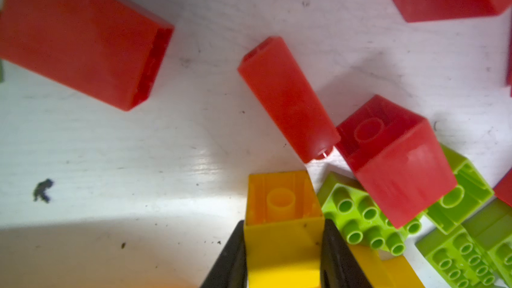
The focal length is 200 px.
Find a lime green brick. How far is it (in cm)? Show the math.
Position in the image: (450, 251)
Edge pixels: (440, 274), (476, 245)
Apparent size = √((476 - 440)² + (274 - 245)²) = 46 px
Real size ≈ 3.1 cm
Distance = focal length · real size / apparent size = 200 · 3.1 / 46 = 13.5 cm
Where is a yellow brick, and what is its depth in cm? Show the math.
Position in the image: (284, 219)
Edge pixels: (244, 236), (323, 230)
Apparent size = √((323 - 244)² + (236 - 230)²) = 79 px
Real size ≈ 3.1 cm
Distance = focal length · real size / apparent size = 200 · 3.1 / 79 = 7.8 cm
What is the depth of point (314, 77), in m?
0.093
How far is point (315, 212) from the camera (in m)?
0.084
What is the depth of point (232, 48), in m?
0.084
